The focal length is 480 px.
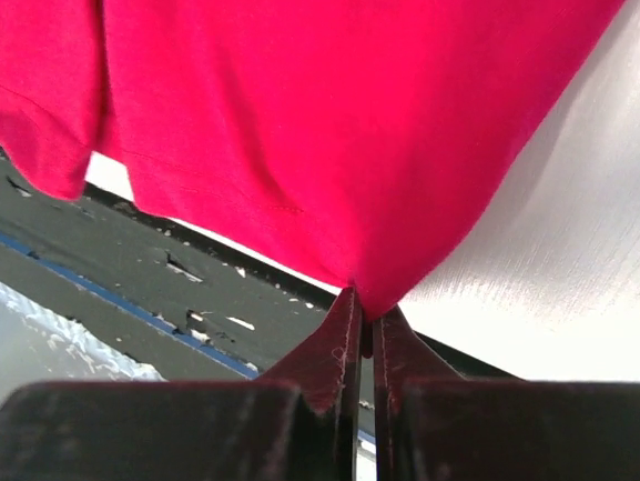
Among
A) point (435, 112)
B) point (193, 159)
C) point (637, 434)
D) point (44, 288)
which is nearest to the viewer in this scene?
point (637, 434)

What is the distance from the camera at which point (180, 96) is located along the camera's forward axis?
14.7cm

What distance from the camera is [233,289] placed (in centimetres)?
19.8

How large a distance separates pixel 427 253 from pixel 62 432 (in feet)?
0.344

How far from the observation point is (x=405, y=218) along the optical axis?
4.98 inches

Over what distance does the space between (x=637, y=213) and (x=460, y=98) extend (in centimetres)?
4.8

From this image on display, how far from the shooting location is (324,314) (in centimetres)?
17.7

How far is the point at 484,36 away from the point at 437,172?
0.033 meters

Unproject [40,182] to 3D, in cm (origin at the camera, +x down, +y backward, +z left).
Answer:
(-2.2, -19.6, 10.6)

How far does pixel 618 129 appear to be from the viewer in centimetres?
9.4

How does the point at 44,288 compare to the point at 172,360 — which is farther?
the point at 44,288

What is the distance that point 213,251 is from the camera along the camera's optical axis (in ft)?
0.636

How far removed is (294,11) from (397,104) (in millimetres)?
33

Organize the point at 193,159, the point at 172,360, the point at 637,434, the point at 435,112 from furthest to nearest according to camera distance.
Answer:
1. the point at 172,360
2. the point at 193,159
3. the point at 435,112
4. the point at 637,434

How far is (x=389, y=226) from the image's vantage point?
0.427ft

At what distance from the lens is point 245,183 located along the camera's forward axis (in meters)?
0.150

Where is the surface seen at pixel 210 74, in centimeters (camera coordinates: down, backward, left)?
(-4.5, -13.6, 2.9)

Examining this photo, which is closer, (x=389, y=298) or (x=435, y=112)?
(x=435, y=112)

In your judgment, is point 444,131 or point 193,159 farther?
point 193,159

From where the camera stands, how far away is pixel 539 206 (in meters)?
0.112

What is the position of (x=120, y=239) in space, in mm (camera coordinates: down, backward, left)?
(0, -223, 87)

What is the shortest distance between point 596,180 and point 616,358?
0.176 ft

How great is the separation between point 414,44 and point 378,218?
0.046 meters
